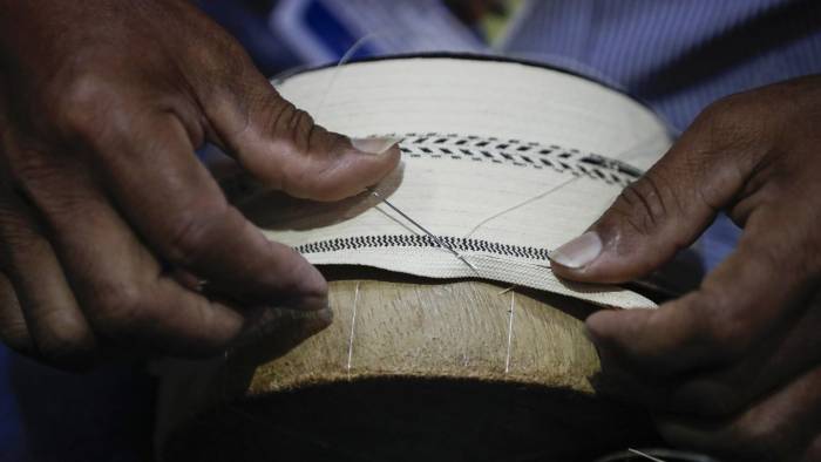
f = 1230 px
| depth of the point at column 347, row 111 | 39 centimeters |
| depth of the sewing needle | 36 centimeters |
| depth of the point at column 486, row 282 | 35 centimeters |
| depth of the point at column 615, row 130 | 41 centimeters |
| depth of the point at column 123, row 285 | 33 centimeters |
